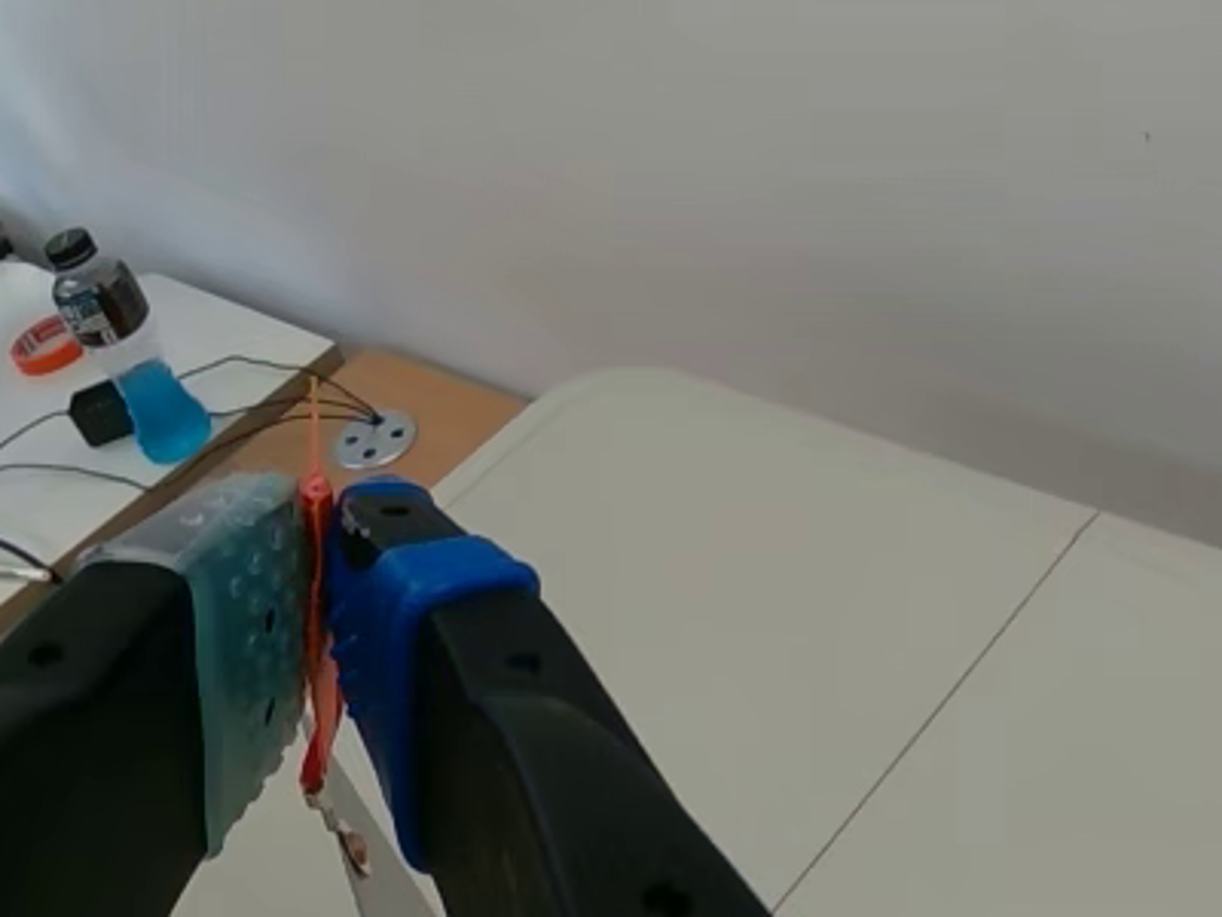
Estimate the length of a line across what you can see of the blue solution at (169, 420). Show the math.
Real size ≈ 9.3 cm
Edge pixels: (141, 364), (187, 457)
Apparent size = √((187 − 141)² + (457 − 364)²) = 104 px
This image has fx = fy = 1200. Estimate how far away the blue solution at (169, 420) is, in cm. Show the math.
Distance from the camera = focal length × real size / apparent size = 1200 × 9.3 / 104 = 107.3 cm
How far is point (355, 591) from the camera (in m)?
0.118
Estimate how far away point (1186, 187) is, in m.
0.516
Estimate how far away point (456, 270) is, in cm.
97.5
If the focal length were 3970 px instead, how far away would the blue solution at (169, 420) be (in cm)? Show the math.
Distance from the camera = focal length × real size / apparent size = 3970 × 9.3 / 104 = 355.0 cm
